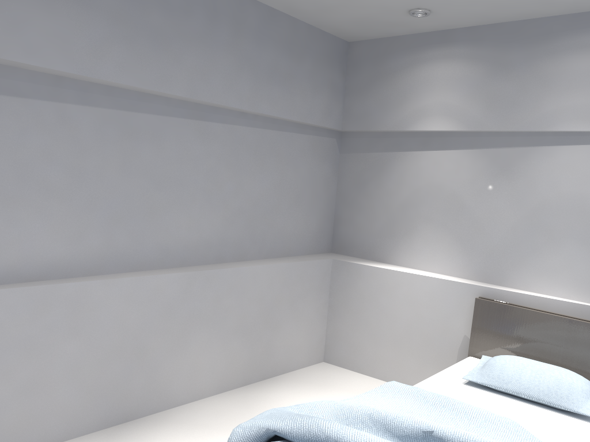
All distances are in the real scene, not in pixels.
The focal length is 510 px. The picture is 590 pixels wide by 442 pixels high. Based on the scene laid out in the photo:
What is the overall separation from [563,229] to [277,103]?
2161mm

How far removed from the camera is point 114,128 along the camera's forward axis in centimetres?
297

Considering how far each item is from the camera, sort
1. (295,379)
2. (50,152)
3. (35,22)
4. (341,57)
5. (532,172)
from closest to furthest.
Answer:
(35,22), (50,152), (532,172), (295,379), (341,57)

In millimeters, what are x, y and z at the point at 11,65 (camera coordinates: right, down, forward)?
(-1399, -766, 2520)

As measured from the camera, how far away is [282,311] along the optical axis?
13.0 ft

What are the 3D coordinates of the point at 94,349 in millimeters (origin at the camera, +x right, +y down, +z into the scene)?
(-1142, 729, 2905)

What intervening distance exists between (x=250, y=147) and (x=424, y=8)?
5.00 ft

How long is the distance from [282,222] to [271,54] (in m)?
1.30

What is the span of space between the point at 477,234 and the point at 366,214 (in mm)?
986

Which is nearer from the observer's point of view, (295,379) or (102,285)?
(102,285)

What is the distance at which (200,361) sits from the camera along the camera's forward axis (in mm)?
3456

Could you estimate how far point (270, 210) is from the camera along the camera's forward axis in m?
4.02

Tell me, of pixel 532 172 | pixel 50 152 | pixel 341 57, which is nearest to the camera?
pixel 50 152

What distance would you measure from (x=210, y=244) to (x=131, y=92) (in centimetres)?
115

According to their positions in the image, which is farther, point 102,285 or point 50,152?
point 102,285

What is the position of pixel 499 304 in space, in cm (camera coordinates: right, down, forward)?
(138, 56, 346)

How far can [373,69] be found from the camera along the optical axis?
4.23 meters

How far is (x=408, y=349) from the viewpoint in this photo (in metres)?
3.95

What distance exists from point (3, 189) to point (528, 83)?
3272 millimetres

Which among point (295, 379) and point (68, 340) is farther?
point (295, 379)

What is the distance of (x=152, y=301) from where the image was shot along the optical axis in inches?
124

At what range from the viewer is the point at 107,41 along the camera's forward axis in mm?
2721

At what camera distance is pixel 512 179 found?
11.8 feet
